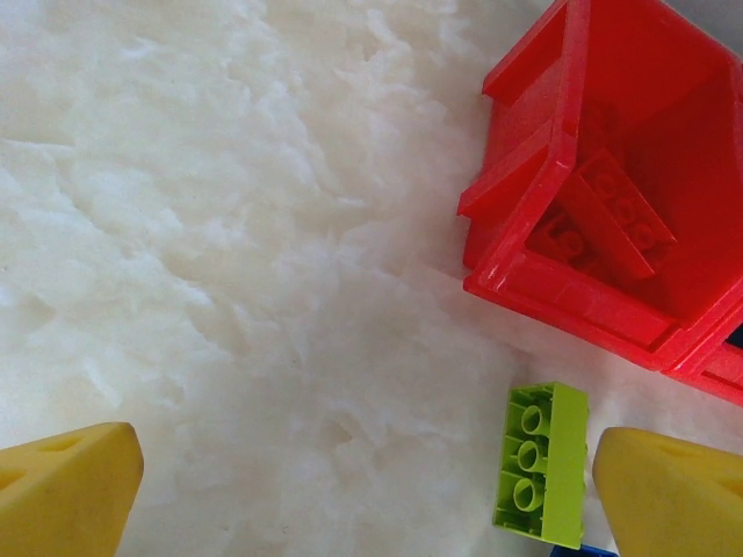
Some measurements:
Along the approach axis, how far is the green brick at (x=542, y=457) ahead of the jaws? 7.3 cm.
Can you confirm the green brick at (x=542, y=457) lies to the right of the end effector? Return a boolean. True
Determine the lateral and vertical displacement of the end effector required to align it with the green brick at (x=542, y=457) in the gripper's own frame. Right 7.5 cm; down 8.1 cm.
